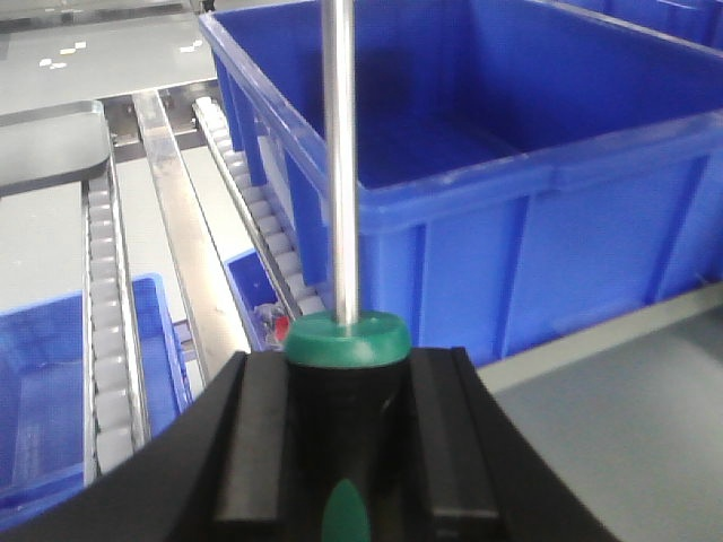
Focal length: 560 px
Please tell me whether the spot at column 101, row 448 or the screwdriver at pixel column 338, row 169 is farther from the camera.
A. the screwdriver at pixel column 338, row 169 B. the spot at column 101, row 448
B
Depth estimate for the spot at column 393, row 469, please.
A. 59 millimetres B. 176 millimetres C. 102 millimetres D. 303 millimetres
C
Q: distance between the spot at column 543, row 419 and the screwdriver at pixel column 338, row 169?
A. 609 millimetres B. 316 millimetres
B
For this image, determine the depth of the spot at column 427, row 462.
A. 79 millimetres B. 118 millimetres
A
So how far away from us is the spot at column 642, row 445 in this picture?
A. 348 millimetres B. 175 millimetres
A
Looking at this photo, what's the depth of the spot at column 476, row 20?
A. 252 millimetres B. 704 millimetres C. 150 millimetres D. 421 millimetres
B
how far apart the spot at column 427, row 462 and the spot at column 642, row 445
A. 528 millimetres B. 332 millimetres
B
